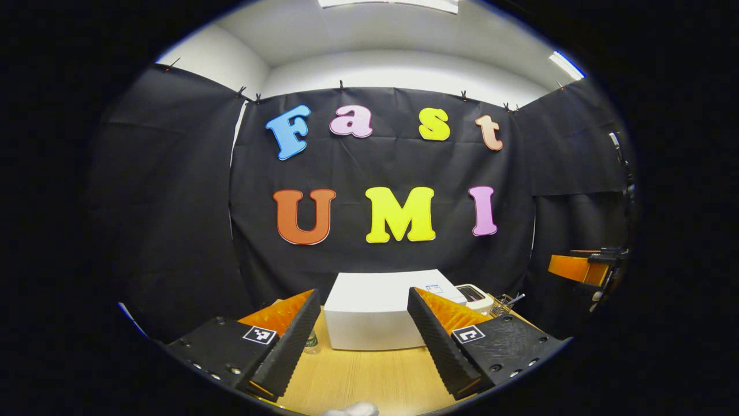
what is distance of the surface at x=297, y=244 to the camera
812 mm.

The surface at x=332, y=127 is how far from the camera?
844 mm.

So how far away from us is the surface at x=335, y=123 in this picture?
845 mm.

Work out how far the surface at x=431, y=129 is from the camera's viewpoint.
877 mm.

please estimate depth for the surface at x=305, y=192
836 mm.

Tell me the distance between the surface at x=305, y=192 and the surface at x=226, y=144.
544 mm.

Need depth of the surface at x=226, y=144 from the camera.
685 mm.

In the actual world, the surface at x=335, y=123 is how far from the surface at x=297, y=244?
710 mm.

